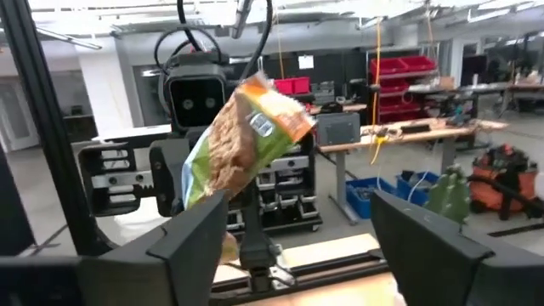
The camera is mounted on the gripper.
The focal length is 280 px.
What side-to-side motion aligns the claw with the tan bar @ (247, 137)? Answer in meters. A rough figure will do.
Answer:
left 0.02
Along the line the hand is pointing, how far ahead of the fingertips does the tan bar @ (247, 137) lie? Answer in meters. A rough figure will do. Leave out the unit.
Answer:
0.03
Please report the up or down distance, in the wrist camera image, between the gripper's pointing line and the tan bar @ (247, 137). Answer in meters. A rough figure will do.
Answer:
up 0.02
